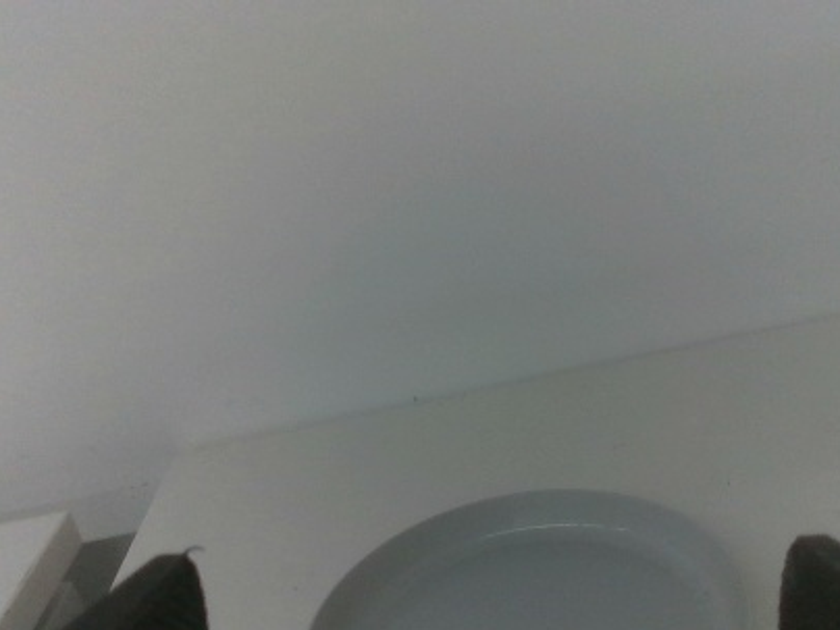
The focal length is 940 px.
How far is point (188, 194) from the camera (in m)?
0.591
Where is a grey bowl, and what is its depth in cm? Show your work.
Position in the image: (525, 622)
Endpoints: (315, 619), (749, 619)
Apparent size = 749 − 315 = 434 px
True size ≈ 19.0 cm
Depth = focal length × true size / apparent size = 940 × 19.0 / 434 = 41.2 cm
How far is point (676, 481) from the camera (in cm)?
50.2
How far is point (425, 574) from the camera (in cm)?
46.6
